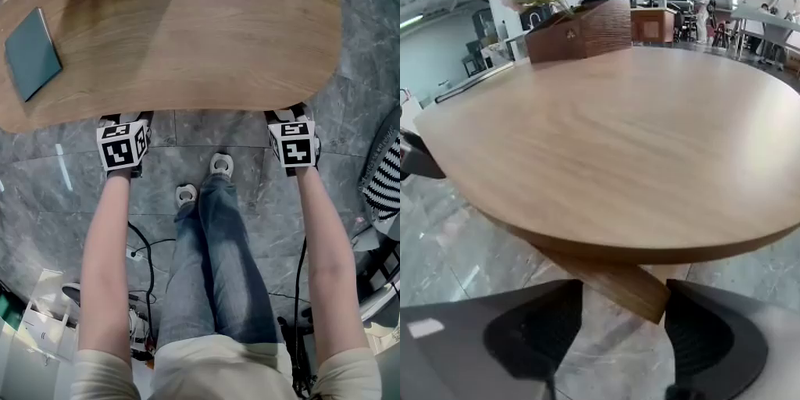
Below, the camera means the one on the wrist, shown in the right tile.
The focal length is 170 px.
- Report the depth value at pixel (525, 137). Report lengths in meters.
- 0.082 m
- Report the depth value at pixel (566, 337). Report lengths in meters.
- 0.078 m
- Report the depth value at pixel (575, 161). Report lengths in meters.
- 0.064 m
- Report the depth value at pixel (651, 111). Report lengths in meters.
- 0.081 m
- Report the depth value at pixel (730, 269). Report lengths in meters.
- 0.382 m
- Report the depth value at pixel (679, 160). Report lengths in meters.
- 0.056 m
